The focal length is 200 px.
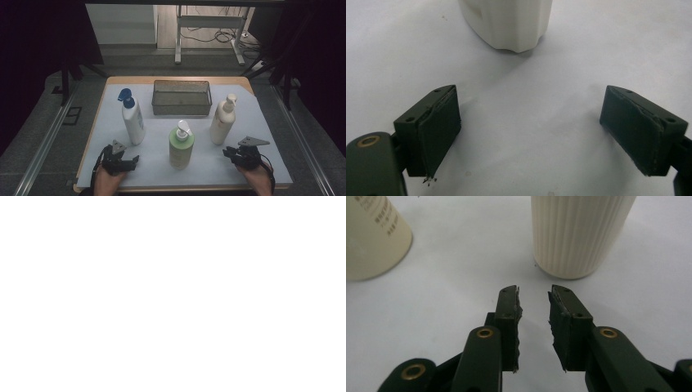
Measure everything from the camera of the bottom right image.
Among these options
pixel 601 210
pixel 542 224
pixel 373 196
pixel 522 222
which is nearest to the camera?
pixel 601 210

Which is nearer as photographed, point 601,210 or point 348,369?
point 601,210

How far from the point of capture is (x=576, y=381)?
0.12 metres

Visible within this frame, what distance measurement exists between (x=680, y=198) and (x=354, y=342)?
0.30 m

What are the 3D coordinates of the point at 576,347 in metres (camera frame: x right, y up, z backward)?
(0.022, -0.020, -0.075)

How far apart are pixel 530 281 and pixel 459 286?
5.8cm

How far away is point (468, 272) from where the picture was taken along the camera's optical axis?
166 millimetres

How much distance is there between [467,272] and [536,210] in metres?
0.08

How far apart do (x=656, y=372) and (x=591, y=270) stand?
0.10 meters

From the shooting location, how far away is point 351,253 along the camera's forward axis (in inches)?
5.71

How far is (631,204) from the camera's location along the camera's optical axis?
0.356 feet

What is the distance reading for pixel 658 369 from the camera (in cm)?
6.2

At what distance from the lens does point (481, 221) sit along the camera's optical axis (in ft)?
0.63

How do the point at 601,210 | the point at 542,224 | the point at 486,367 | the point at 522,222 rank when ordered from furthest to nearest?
the point at 522,222 → the point at 542,224 → the point at 601,210 → the point at 486,367

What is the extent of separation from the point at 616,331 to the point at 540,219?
7.8 cm

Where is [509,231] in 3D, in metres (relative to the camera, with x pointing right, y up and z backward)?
(-0.008, 0.059, -0.182)

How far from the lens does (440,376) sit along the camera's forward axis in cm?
6.1

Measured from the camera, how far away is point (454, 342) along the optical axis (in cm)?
13.8

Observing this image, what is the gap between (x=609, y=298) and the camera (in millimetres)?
141

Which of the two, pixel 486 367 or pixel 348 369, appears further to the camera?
pixel 348 369

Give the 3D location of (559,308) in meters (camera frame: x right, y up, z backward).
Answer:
(0.018, -0.006, -0.086)

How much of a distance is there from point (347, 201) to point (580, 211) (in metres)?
0.15
